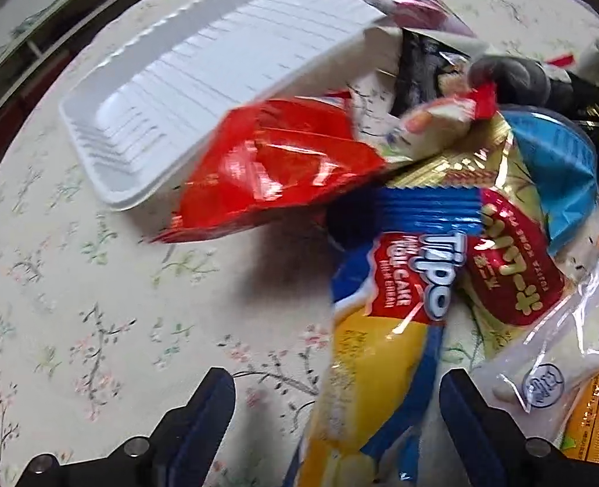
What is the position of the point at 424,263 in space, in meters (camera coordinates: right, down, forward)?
(0.037, 0.006, 0.103)

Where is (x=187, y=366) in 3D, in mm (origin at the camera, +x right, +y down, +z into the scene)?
(-48, 50, 139)

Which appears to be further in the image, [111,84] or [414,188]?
[111,84]

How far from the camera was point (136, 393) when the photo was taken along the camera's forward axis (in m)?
0.139

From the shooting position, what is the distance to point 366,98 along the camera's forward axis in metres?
0.180

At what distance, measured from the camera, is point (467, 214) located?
0.342ft

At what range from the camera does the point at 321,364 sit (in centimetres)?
12.7

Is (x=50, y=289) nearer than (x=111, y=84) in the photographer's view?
Yes

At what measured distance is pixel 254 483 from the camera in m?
0.111

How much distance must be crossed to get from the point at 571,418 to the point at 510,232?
73 millimetres

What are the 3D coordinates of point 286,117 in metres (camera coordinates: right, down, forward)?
(-0.005, -0.041, 0.113)

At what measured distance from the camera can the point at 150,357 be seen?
14.5 centimetres

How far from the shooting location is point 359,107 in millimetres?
177

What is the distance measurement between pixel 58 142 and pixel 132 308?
208mm

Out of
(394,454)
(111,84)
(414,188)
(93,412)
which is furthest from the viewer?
(111,84)

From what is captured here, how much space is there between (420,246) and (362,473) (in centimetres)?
7.0

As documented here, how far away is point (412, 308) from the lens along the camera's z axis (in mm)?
98

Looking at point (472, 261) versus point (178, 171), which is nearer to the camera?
point (472, 261)

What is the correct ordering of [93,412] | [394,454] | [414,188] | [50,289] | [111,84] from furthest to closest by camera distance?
[111,84] > [50,289] > [93,412] > [414,188] > [394,454]

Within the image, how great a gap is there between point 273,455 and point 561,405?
0.106 meters

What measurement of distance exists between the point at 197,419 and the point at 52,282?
167 millimetres

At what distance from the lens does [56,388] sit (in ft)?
0.492

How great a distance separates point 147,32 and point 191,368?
271mm
